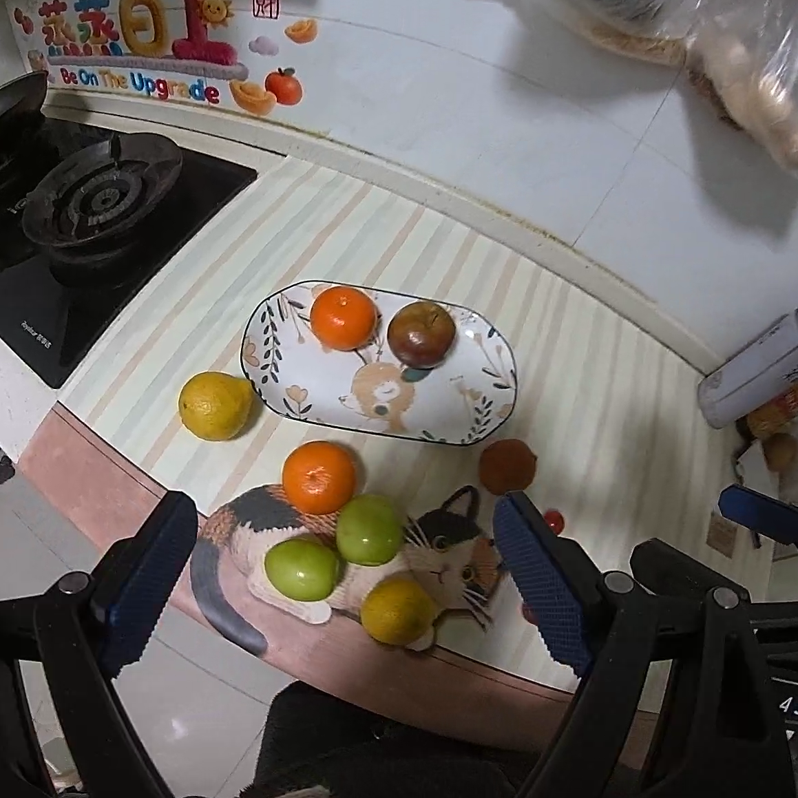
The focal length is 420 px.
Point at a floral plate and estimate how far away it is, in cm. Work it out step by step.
Position in the image: (456, 402)
Edges: (242, 340), (516, 384)
Size in pixels = sqrt((516 - 242)^2 + (384 - 340)^2) = 278 px
Physical size: about 28.0 cm
Distance = focal length * physical size / size in pixels = 420 * 28.0 / 278 = 42.3 cm
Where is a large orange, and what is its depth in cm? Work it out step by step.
Position in the image: (319, 470)
Edges: (281, 477), (356, 477)
Size in pixels = 356 - 281 = 75 px
Physical size: about 6.2 cm
Distance = focal length * physical size / size in pixels = 420 * 6.2 / 75 = 34.7 cm
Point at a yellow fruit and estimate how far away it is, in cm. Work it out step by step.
Position in the image: (215, 402)
Edges: (179, 396), (248, 415)
Size in pixels = sqrt((248 - 179)^2 + (415 - 396)^2) = 72 px
Physical size: about 6.3 cm
Distance = focal length * physical size / size in pixels = 420 * 6.3 / 72 = 36.8 cm
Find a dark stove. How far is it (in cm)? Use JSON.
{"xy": [47, 240], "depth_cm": 42.9}
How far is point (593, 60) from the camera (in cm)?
27.2
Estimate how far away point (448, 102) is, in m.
0.406
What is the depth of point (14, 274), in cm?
45.0
